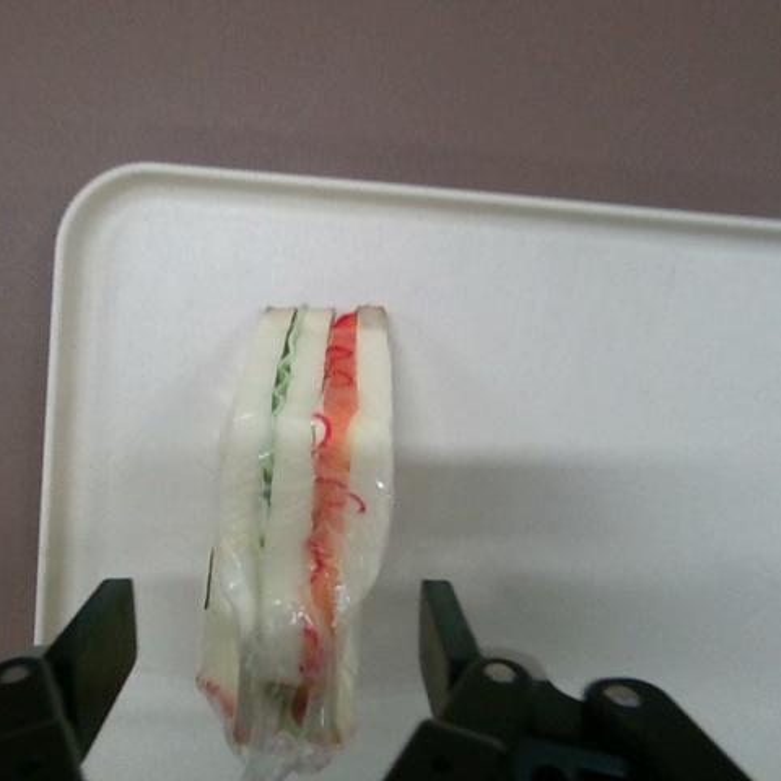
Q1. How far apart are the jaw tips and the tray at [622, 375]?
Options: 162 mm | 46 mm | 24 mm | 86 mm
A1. 162 mm

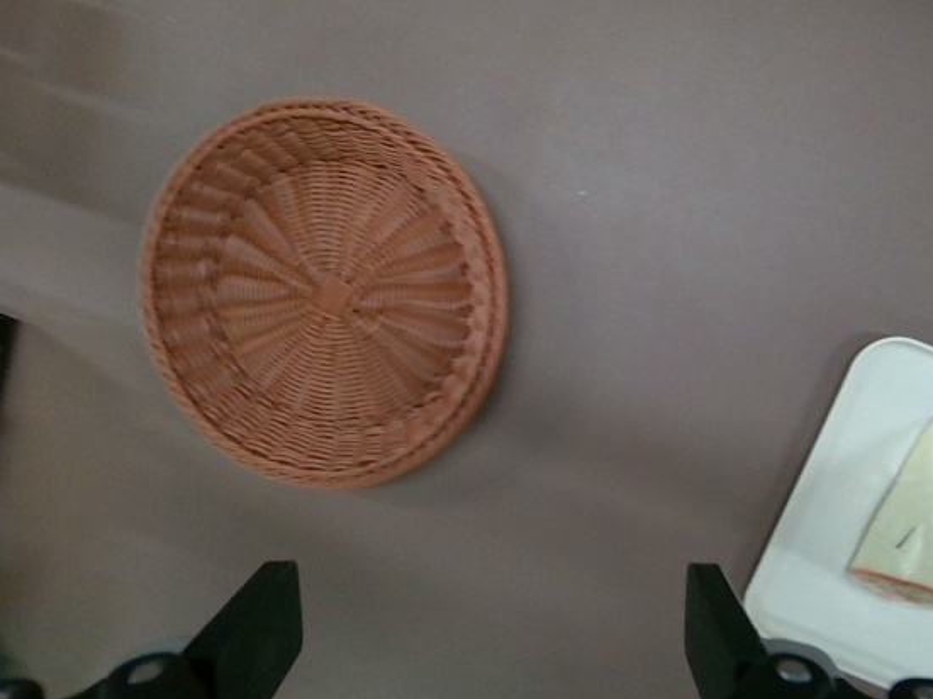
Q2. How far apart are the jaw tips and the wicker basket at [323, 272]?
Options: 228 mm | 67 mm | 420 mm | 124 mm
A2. 420 mm

